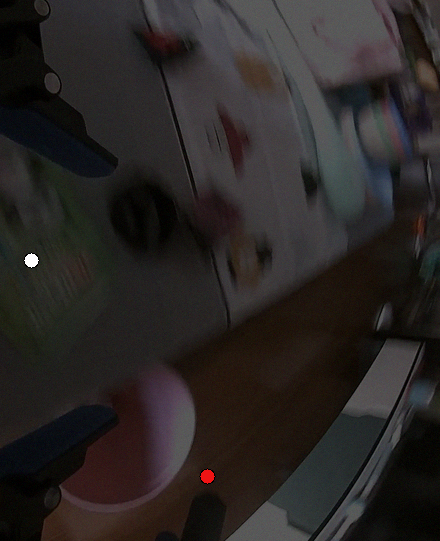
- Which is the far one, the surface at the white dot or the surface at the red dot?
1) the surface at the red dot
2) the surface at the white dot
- 1) the surface at the red dot
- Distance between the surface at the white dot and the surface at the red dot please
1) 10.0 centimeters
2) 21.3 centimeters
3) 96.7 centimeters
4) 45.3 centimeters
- 3) 96.7 centimeters
